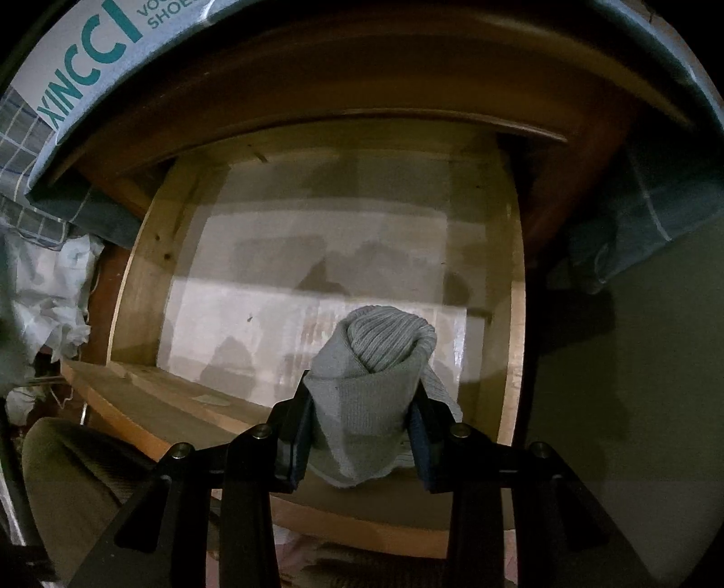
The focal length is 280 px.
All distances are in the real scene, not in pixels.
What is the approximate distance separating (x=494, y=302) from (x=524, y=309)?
44 millimetres

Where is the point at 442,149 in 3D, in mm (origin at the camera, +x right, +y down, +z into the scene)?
(84, -165, 250)

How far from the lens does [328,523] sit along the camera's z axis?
3.30 inches

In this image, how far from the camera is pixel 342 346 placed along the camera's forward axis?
0.314 ft

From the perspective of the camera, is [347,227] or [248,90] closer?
[248,90]

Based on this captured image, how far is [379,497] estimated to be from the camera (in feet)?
0.34

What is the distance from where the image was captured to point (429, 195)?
0.829 feet

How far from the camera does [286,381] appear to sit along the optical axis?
0.756ft

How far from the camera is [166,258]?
0.27m

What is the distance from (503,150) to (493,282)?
11.0 centimetres

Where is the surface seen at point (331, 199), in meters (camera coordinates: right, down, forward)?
(-0.032, -0.110, 0.270)

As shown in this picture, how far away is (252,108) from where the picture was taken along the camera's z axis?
0.11 metres

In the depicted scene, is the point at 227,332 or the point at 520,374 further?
the point at 227,332

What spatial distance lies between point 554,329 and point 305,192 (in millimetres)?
337

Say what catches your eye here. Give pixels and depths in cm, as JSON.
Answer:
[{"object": "open drawer", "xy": [512, 272], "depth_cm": 15.7}]

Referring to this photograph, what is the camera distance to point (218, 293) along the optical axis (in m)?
0.27

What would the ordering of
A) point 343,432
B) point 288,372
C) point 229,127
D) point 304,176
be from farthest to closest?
1. point 304,176
2. point 288,372
3. point 229,127
4. point 343,432

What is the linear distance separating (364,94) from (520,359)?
163mm
